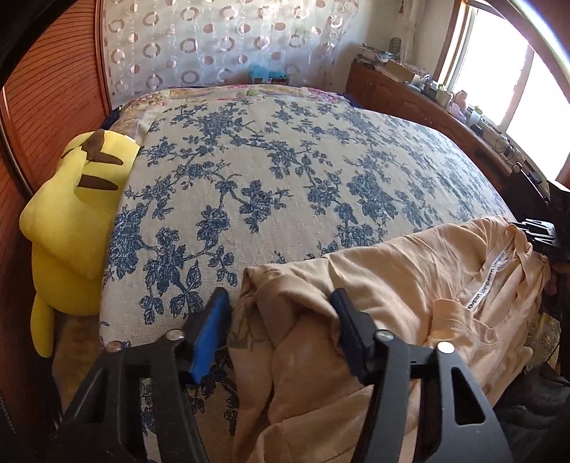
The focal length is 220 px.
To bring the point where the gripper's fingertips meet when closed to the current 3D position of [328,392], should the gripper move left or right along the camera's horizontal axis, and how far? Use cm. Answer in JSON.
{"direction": "right", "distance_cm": 2.3}

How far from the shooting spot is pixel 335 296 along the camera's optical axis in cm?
10.2

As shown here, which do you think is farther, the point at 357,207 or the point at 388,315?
the point at 357,207

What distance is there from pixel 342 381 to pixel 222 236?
0.117 meters

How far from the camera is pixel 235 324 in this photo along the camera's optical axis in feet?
0.363

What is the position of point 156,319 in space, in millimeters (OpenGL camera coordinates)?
(-74, -48, -111)

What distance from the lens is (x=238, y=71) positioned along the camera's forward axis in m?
1.515

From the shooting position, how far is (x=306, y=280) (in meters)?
0.110

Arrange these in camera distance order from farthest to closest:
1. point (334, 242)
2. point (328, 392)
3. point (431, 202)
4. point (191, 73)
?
point (191, 73)
point (431, 202)
point (334, 242)
point (328, 392)

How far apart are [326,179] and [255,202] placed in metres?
0.076

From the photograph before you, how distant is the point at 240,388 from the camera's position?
0.089 m

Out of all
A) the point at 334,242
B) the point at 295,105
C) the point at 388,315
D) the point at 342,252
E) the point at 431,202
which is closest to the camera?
the point at 388,315

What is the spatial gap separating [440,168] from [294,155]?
0.846 ft

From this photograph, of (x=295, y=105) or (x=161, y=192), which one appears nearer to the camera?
(x=161, y=192)

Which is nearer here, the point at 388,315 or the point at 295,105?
the point at 388,315

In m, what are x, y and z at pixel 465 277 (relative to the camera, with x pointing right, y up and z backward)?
(0.170, -0.035, -0.146)

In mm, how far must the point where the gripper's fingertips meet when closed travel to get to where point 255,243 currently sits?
41

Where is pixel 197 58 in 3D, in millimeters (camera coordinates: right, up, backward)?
(-696, 1528, -1287)

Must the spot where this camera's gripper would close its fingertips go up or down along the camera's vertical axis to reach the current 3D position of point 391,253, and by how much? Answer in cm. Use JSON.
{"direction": "up", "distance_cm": 2.5}

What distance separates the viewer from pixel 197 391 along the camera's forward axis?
0.092 m

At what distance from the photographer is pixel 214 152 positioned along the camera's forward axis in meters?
0.207

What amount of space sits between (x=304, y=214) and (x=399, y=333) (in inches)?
4.38

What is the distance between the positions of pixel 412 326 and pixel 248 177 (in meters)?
0.173

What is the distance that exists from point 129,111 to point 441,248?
1251 mm

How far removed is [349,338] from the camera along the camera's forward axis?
0.080 meters

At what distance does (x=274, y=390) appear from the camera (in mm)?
87

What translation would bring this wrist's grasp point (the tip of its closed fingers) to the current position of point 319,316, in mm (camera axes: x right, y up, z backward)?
(19, -2, 32)
